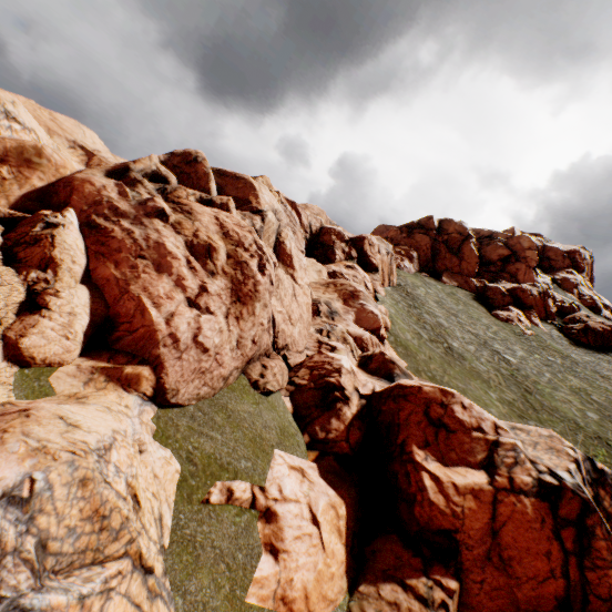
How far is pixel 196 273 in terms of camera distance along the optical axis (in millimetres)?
11458

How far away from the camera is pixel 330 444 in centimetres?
1216

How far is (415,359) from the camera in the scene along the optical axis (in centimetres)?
3109

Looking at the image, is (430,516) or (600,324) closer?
(430,516)

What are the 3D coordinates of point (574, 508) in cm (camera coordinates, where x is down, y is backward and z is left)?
(602, -1120, -801)

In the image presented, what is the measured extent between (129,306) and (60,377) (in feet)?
8.26

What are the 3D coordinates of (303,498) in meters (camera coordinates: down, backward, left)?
(5.20, -9.82, 0.09)

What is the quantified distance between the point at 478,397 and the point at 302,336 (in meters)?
20.0

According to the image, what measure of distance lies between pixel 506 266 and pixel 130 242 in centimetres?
7087

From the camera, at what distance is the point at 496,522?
10.7 metres

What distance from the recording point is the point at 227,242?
13.1 m

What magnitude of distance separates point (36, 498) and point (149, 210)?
32.0ft

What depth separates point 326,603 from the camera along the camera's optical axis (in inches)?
338

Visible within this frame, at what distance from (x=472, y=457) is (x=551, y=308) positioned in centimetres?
5640

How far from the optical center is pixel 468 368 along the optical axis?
34.9 m

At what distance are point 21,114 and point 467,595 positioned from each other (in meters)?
75.9

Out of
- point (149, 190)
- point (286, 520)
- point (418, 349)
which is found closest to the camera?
point (286, 520)

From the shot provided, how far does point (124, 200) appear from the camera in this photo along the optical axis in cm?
1198

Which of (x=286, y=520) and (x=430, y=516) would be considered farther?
(x=430, y=516)

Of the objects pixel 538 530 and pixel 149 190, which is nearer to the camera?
pixel 538 530

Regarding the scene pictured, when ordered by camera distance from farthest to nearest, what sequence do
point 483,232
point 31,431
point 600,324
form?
1. point 483,232
2. point 600,324
3. point 31,431

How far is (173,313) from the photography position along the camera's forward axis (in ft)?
33.6

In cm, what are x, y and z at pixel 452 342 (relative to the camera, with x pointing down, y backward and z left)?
(375, -3856, -1552)
